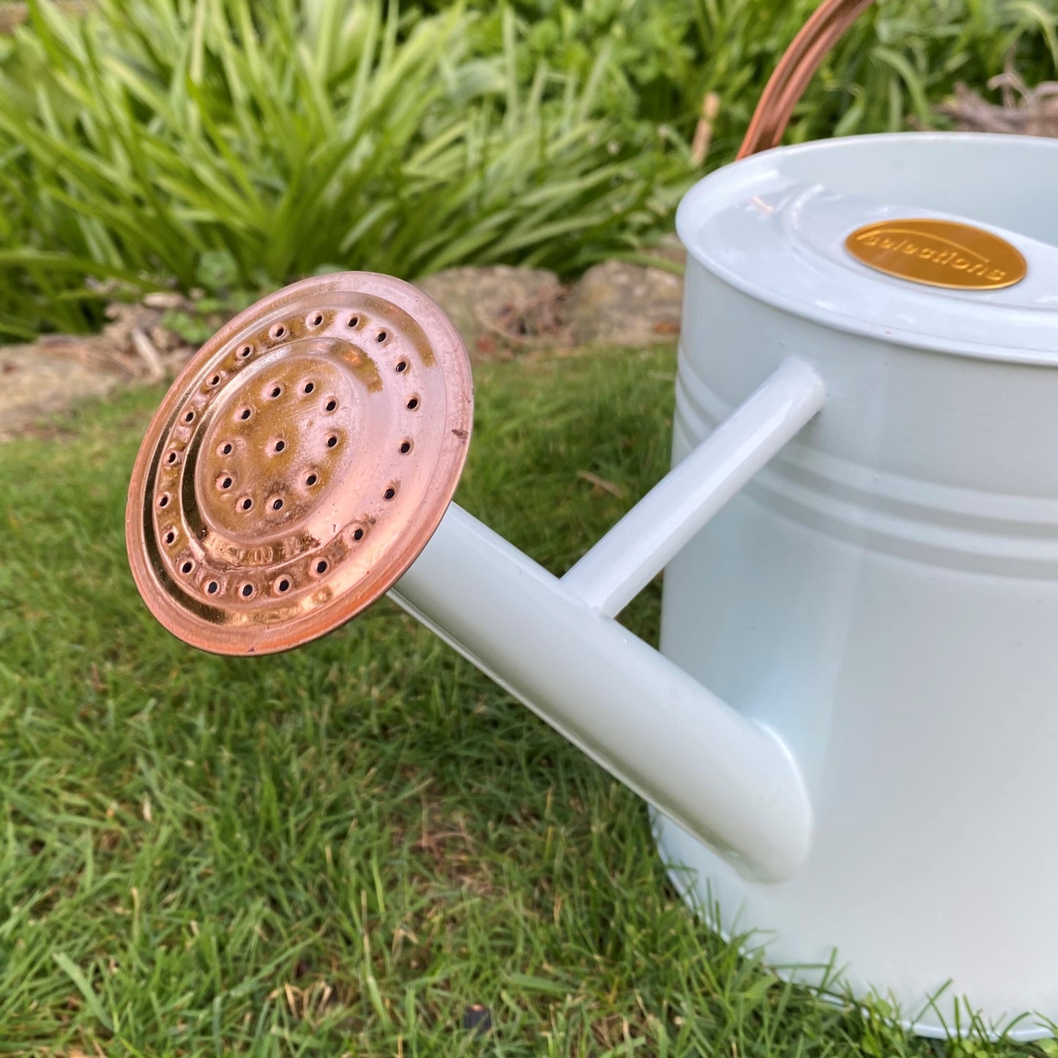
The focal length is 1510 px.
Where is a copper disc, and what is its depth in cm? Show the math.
Location: (299, 463)
Endpoints: (176, 634), (423, 294)
Apparent size = √((423 − 176)² + (634 − 294)²) = 420 px
True size ≈ 11.5 cm
Depth = focal length × true size ÷ apparent size = 1510 × 11.5 ÷ 420 = 41.3 cm
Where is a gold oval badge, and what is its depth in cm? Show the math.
Location: (939, 254)
Endpoints: (846, 239), (1027, 266)
Apparent size = √((1027 − 846)² + (266 − 239)²) = 183 px
True size ≈ 5.7 cm
Depth = focal length × true size ÷ apparent size = 1510 × 5.7 ÷ 183 = 47.0 cm
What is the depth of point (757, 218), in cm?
49.6
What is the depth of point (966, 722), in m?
0.467
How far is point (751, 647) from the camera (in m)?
0.508
